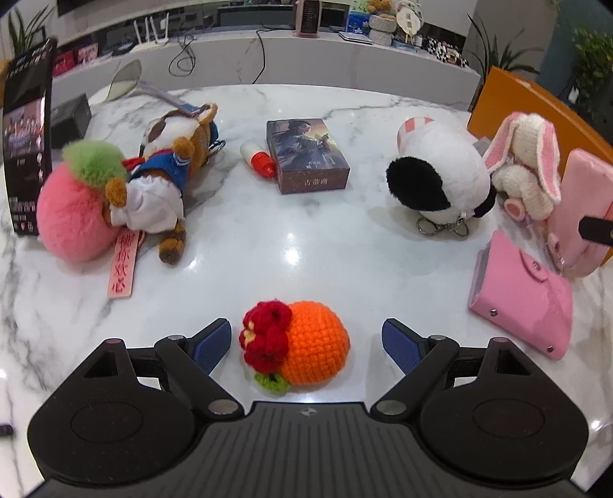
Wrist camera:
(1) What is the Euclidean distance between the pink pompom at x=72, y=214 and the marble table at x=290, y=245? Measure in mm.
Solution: 158 millimeters
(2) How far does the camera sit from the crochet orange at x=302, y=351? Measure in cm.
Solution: 12.2 centimeters
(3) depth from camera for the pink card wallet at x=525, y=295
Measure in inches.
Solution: 6.7 inches
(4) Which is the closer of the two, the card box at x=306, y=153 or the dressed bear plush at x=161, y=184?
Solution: the dressed bear plush
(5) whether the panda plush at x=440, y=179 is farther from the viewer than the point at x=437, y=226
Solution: no
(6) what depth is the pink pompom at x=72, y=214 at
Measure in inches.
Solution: 5.5 inches
